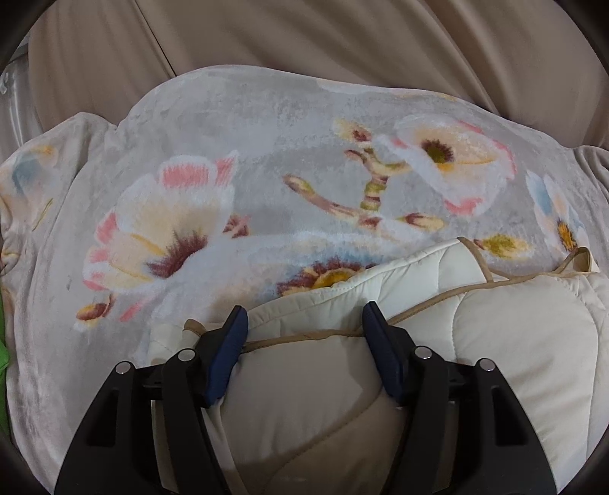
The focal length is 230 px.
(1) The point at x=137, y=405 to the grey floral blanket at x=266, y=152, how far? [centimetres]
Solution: Approx. 22.7 cm.
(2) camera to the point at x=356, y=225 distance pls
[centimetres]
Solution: Approx. 17.5 cm.
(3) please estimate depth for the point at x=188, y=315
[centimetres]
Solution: Approx. 13.3 cm.
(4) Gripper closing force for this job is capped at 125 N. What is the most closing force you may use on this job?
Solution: You may use at most 125 N of closing force.
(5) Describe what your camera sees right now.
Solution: A soft grey fabric printed with large white, pink and yellow flowers lies heaped across the middle of the view. In front of it, two dark gripper fingers are at a cream quilted item with tan edging. Smooth beige fabric fills the background.
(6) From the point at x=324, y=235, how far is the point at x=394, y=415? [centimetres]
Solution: Approx. 12.8 cm.
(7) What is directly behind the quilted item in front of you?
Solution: A grey flower-print fabric
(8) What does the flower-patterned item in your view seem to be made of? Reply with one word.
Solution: Fabric
